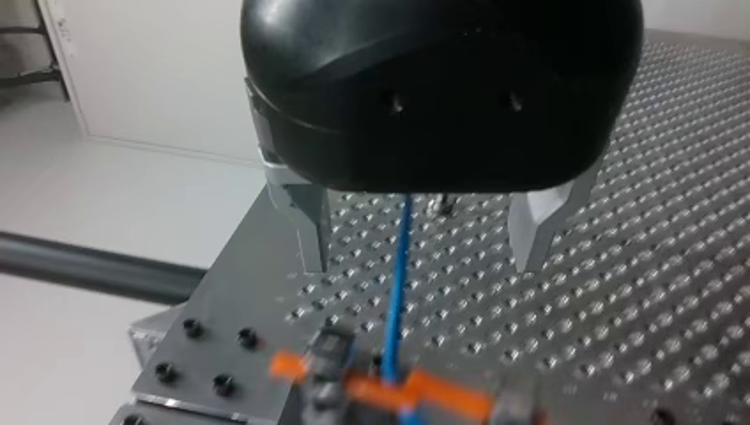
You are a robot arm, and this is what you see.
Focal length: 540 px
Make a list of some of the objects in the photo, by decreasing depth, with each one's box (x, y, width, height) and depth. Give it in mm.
black pipe: [0, 69, 62, 20]; 1831 mm
black pipe: [0, 27, 46, 8]; 1737 mm
black pipe: [0, 232, 207, 73]; 372 mm
black bolt: [237, 328, 21, 23]; 290 mm
black bolt: [182, 319, 21, 19]; 286 mm
black bolt: [370, 354, 12, 21]; 276 mm
black bolt: [212, 374, 23, 23]; 266 mm
black bolt: [154, 363, 23, 19]; 265 mm

